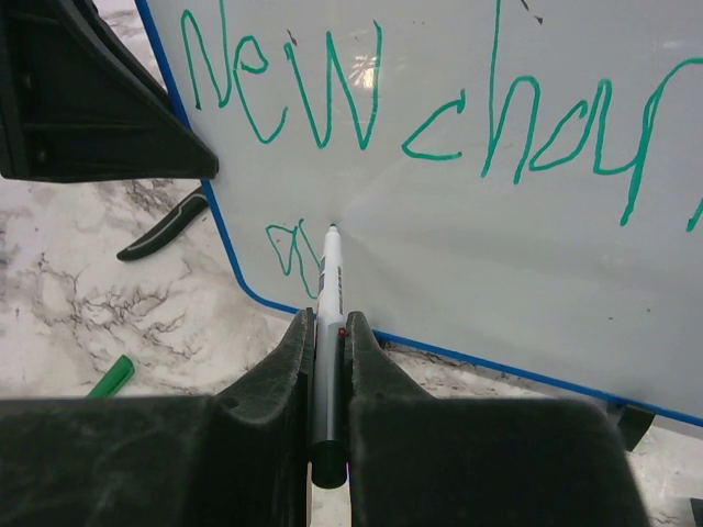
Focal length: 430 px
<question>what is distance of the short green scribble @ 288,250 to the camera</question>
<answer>approximately 245 mm</answer>
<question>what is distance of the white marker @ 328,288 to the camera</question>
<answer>approximately 162 mm</answer>
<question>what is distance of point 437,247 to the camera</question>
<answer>approximately 201 mm</answer>
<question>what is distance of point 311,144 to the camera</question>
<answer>approximately 190 mm</answer>
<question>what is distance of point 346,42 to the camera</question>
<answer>approximately 154 mm</answer>
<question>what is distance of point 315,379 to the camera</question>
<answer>approximately 107 mm</answer>
